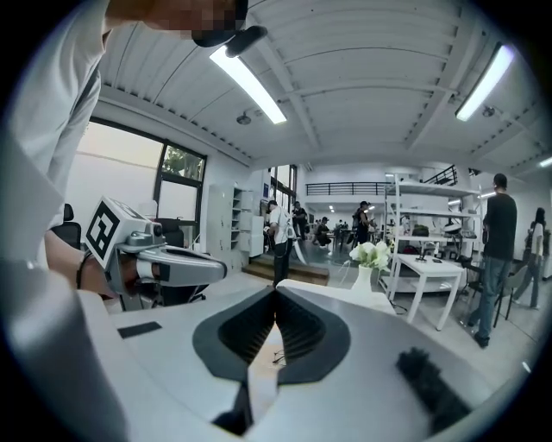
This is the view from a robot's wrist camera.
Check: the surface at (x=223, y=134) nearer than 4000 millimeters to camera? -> Yes
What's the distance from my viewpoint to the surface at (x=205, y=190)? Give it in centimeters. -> Roughly 246.1 centimeters.
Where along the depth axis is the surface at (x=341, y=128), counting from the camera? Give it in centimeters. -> The surface at (x=341, y=128) sits about 193.1 centimeters away.
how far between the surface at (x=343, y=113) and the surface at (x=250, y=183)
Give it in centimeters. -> Roughly 278.5 centimeters in a straight line.
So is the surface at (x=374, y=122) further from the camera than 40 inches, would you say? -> Yes
